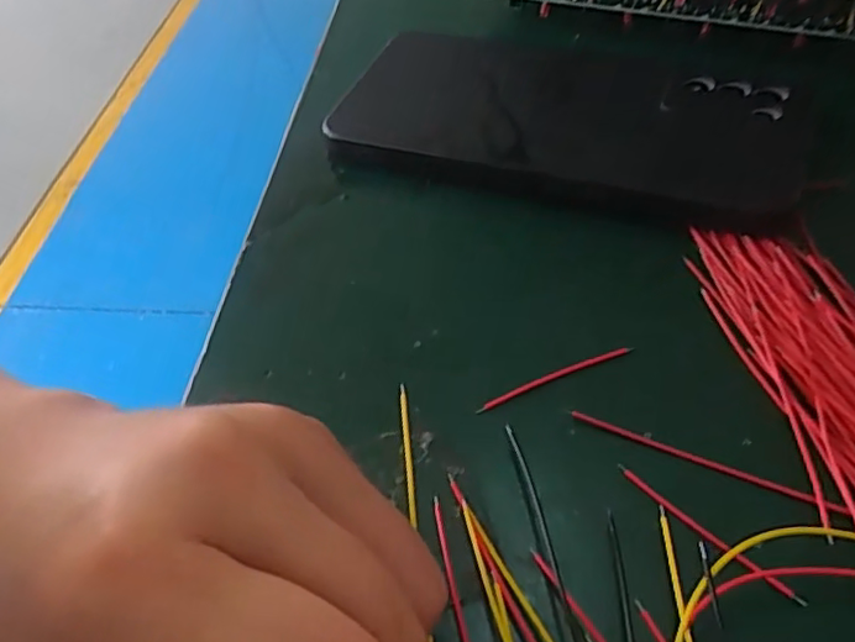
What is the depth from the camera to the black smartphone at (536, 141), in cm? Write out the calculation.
Edge pixels: (336, 103), (805, 181)
True span parallel to the image plane ~ 17.3 cm
Apparent span = sqrt((805 - 336)**2 + (181 - 103)**2) = 475 px
Focal length ~ 730 px
Distance = focal length * true span / apparent span = 730 * 17.3 / 475 = 26.6 cm
